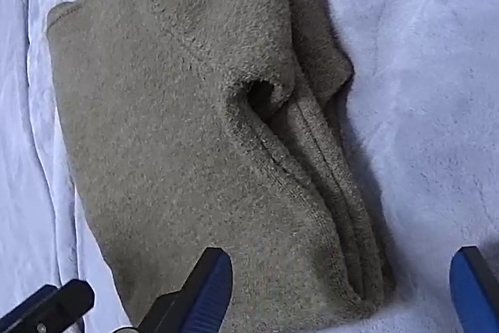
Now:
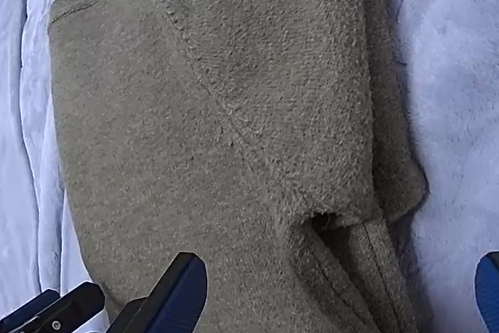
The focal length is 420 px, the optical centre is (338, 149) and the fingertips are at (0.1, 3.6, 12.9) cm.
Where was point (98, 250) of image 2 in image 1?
[97, 203]
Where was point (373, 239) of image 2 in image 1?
[306, 114]
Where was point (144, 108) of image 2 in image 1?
[126, 65]
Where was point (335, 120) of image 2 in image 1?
[255, 14]
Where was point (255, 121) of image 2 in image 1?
[205, 42]
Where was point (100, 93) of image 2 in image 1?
[91, 66]
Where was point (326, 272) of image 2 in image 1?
[264, 143]
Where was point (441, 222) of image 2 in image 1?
[368, 95]
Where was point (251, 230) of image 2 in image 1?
[211, 134]
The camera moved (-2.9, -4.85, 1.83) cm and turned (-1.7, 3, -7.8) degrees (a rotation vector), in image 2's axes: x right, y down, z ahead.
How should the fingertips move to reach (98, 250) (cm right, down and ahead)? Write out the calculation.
In image 1: (97, 203)
Lens distortion: too large to triangulate
Estimated depth ≈ 20.3 cm
Right of the camera ≈ -13.5 cm
Down from the camera ≈ 5.7 cm
From the fingertips = (right, down, depth) − fingertips = (-13.5, 5.7, 20.3) − (0.1, 3.6, 12.9) = (-13.6, 2.1, 7.4) cm
If I closed now, would that point be between the fingertips? no
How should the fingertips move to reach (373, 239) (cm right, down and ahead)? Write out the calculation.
In image 1: (306, 114)
Lens distortion: small
Corrected for the turn = (306, 114) rotated by (1.7, -3, 7.8) degrees = (290, 96)
Disparity in y = 96 − 239 = -143 px
Pixels from centre = 96 − 149 = -53 px
Depth = (focal length × move down − pixels from centre × move ahead) ÷ disparity = (420 × (-4.85) − (-53) × 1.83) ÷ (-143) = (-2037 − (-96.99)) ÷ (-143) = -1940.01 ÷ (-143) = 13.6 cm
Right of the camera = (x − centre x) × depth ÷ focal length = (373 − 338) × 13.6 ÷ 420 = 1.1 cm
Down from the camera = (y − centre y) × depth ÷ focal length = (239 − 149) × 13.6 ÷ 420 = 2.9 cm
From the fingertips = (right, down, depth) − fingertips = (1.1, 2.9, 13.6) − (0.1, 3.6, 12.9) = (1.0, -0.7, 0.7) cm
If I closed now, would that point be between the fingertips? maybe
